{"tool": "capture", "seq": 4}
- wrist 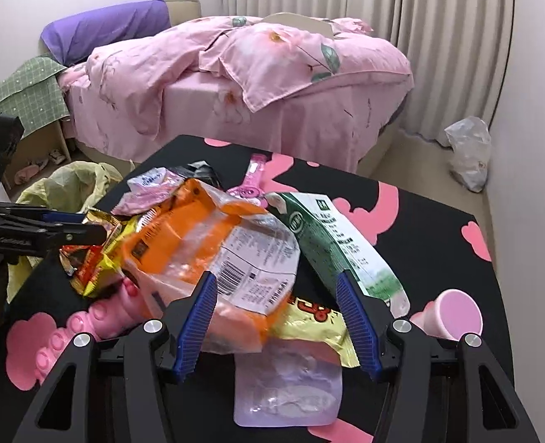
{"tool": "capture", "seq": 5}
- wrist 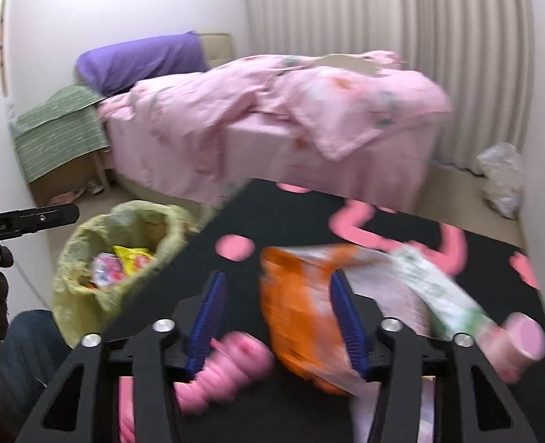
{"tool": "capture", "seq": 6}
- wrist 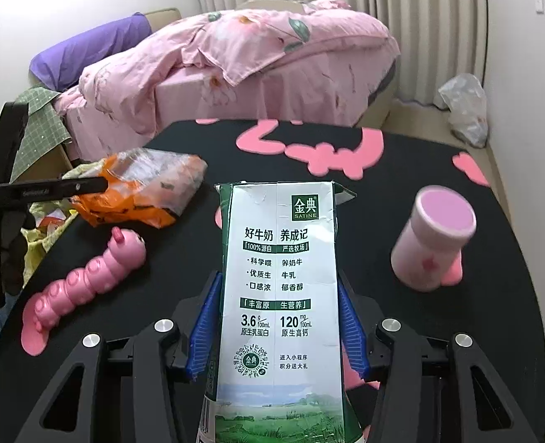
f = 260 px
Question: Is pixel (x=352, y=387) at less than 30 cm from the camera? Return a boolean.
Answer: true

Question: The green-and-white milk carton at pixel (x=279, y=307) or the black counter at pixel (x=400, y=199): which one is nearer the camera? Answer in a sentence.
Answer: Checking the green-and-white milk carton at pixel (x=279, y=307) against the black counter at pixel (x=400, y=199), the one with less depth is the green-and-white milk carton.

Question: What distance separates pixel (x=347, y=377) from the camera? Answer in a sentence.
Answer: The range from the camera to pixel (x=347, y=377) is 13.8 cm.

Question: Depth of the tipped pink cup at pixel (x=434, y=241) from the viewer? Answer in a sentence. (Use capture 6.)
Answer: The tipped pink cup at pixel (x=434, y=241) appears at a camera distance of 14.5 cm.

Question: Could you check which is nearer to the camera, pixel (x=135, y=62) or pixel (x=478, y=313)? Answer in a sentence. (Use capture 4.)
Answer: Between pixel (x=478, y=313) and pixel (x=135, y=62), the nearer to the camera turns out to be pixel (x=478, y=313).

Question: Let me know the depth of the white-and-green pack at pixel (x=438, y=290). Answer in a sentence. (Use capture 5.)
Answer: Looking through the camera, the white-and-green pack at pixel (x=438, y=290) is about 22.3 cm away.

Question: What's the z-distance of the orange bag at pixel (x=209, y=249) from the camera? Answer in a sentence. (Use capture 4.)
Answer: The orange bag at pixel (x=209, y=249) has a depth from the camera of 19.7 cm.

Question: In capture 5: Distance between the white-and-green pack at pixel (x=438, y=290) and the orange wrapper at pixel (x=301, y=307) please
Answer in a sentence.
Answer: The distance of the white-and-green pack at pixel (x=438, y=290) from the orange wrapper at pixel (x=301, y=307) is about 15.3 cm.

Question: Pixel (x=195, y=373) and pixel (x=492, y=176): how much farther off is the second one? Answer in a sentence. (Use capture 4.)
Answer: From the camera, pixel (x=492, y=176) is more distant than pixel (x=195, y=373) by 96.0 cm.

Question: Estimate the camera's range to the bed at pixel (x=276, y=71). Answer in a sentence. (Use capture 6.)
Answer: Looking through the camera, the bed at pixel (x=276, y=71) is about 40.3 cm away.

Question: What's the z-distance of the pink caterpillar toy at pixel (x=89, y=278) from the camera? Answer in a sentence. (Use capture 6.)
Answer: The camera is separated from the pink caterpillar toy at pixel (x=89, y=278) by 17.4 cm.

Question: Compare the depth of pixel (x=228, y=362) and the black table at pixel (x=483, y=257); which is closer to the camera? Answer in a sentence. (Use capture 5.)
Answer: Between pixel (x=228, y=362) and the black table at pixel (x=483, y=257), the one more in the foreground is pixel (x=228, y=362).

